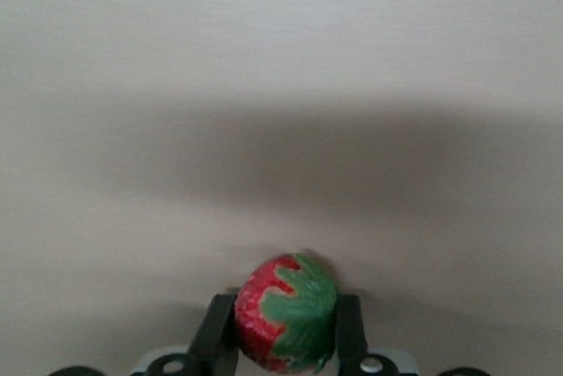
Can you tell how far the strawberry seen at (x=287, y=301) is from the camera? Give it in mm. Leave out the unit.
138
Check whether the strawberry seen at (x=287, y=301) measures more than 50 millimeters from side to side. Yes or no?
no
